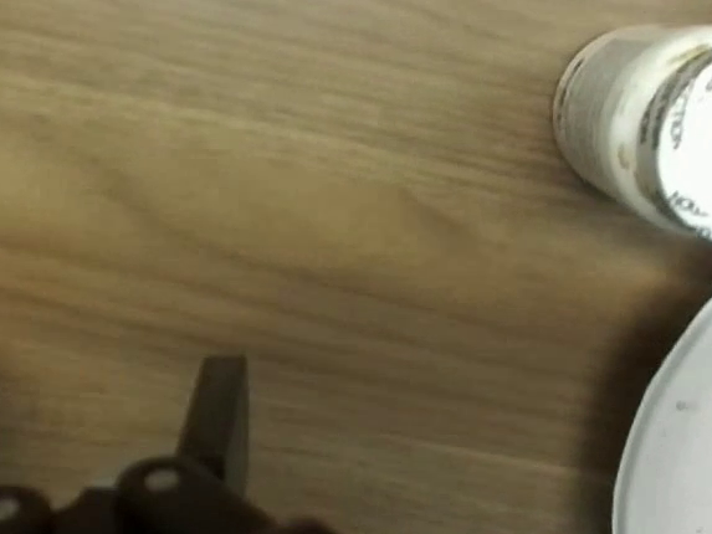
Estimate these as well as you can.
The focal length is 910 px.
Please report the distance between the lens and the white jar at column 705, row 135. Answer in millimetres. A rough figure will do.
around 180 mm
Please report the distance between the lens and pixel column 552, row 312. Answer in millimetres. A rough figure will do.
around 276 mm
Please report the distance between the lens and pixel column 55, row 46. Answer in millimetres. A rough figure will do.
around 258 mm
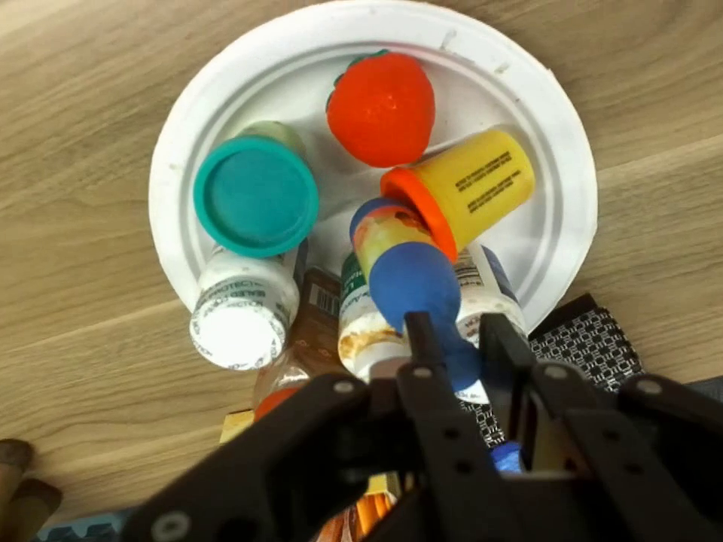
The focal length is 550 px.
Please report the distance between the lens and the red strawberry at column 382, row 108. Answer in millimetres. A rough figure will do.
around 219 mm
Please report the distance between the lens and the yellow container at column 486, row 184. Answer in millimetres. A rough figure will do.
around 231 mm
Please report the distance between the lens and pixel column 257, row 206. Answer in millimetres. A rough figure will do.
around 229 mm
